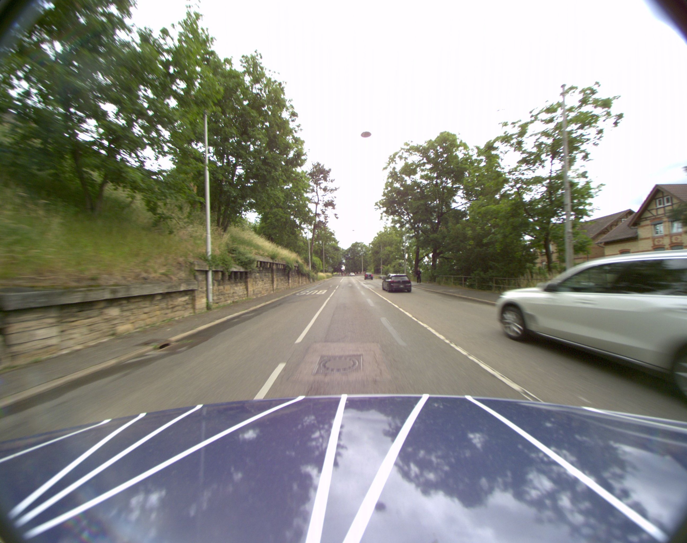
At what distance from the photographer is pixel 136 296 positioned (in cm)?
646

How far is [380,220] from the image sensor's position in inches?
1554

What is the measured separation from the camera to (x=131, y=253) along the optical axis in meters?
7.22

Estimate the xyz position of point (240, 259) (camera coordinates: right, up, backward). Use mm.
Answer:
(-5618, 782, -13024)

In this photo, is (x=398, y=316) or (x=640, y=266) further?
(x=640, y=266)

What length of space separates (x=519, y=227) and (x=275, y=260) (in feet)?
52.8

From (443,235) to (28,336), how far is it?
2582 cm

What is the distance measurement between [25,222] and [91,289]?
2.68 meters

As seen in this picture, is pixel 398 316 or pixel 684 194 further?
pixel 684 194

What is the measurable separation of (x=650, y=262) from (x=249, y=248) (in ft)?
132

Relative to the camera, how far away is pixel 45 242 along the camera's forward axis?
5668mm

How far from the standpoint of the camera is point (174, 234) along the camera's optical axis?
9.84 m

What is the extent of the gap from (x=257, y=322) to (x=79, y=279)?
4.72m

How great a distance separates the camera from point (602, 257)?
3358cm

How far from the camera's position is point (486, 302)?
12363 mm

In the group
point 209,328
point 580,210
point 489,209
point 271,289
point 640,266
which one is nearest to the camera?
point 209,328

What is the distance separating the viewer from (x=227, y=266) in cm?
1106

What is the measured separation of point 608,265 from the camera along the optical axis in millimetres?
30269

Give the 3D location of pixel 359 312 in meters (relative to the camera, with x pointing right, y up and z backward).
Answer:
(0.64, -1.67, -10.56)

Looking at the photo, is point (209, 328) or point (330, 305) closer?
point (209, 328)

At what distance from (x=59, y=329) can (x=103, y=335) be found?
3.15 ft

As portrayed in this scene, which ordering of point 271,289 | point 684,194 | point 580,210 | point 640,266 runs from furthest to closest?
point 640,266
point 684,194
point 271,289
point 580,210

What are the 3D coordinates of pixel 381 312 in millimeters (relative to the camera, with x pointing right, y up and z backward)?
(1580, -1670, -10459)
